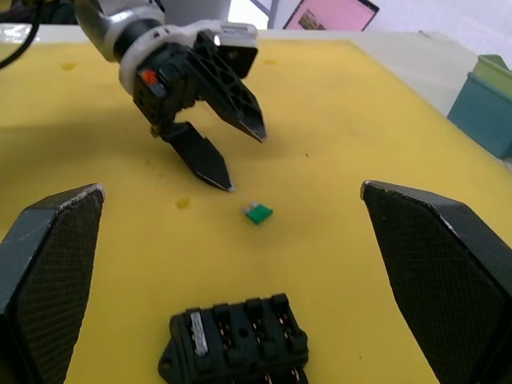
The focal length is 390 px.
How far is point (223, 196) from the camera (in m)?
0.303
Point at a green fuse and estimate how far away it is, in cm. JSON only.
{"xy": [257, 213], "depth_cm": 28.8}
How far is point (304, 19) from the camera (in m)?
1.138
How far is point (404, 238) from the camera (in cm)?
8.4
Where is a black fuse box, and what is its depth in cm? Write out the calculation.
Pixel: (229, 352)
Opposite edges: (159, 366), (307, 342)
Span in pixels = √((307 − 159)² + (366 − 342)²) = 150 px
Actual span ≈ 7.5 cm
Depth = focal length × actual span / span in pixels = 390 × 7.5 / 150 = 19.5 cm
